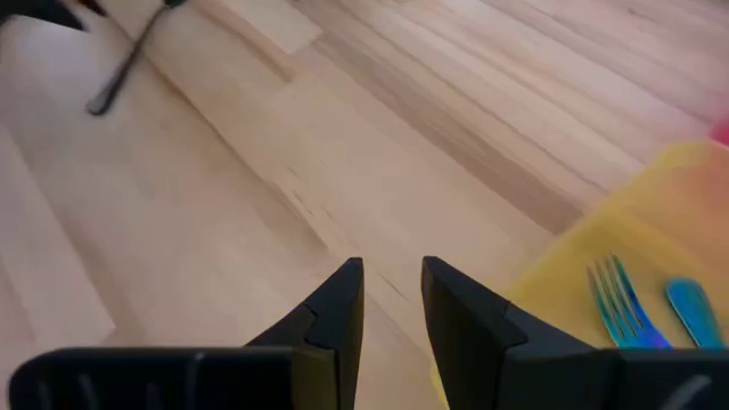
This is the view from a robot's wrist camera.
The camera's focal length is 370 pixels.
Prompt: If the wrist camera were remounted upside down, on which side of the light blue fork at (633,331) would the gripper show up in its photos, right or left?
1. left 2. right
Response: 2

Prompt: Turn the image a quarter turn counterclockwise. Which of the dark fork at (99,104) or the light blue fork at (633,331) would then be further right?
1. the dark fork 2. the light blue fork
Response: 2

Prompt: Would nudging the camera leftward bring the dark fork at (99,104) closer to the middle of the view?
1. no 2. yes
Response: 2

Prompt: If you scanned the image starting at its left edge, which would you reach last, the light blue fork at (633,331) or the dark fork at (99,104)?
1. the dark fork 2. the light blue fork
Response: 2

